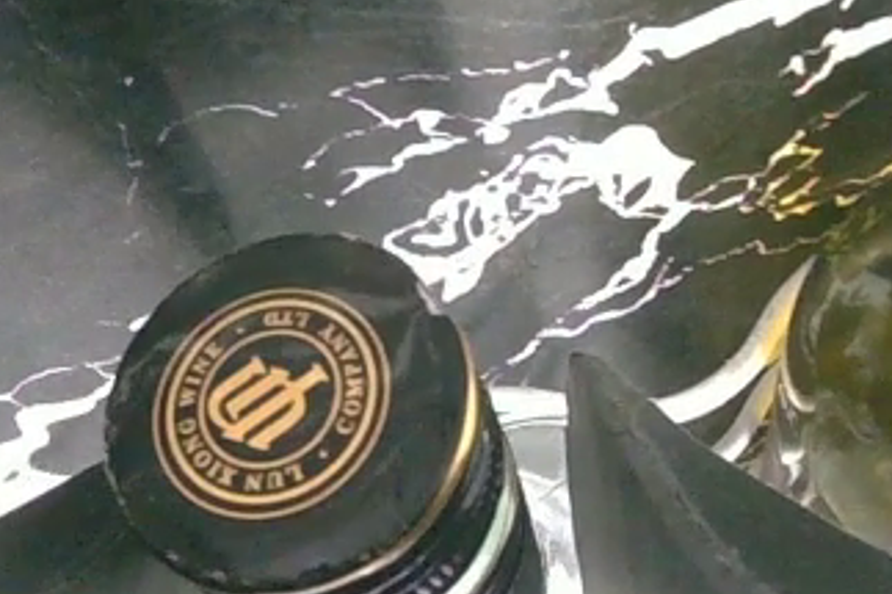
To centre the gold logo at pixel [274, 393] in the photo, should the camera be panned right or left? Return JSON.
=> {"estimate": "left"}
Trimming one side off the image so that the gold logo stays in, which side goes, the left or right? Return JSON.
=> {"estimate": "right"}
